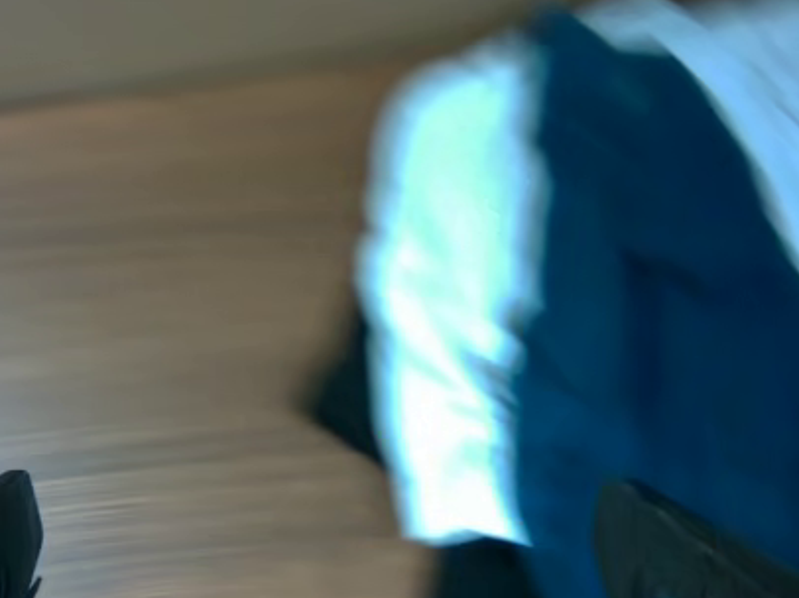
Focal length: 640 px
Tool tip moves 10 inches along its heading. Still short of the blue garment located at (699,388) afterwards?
no

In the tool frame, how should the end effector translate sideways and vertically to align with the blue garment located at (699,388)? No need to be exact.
The gripper should go 0.17 meters right and 0.09 meters down.

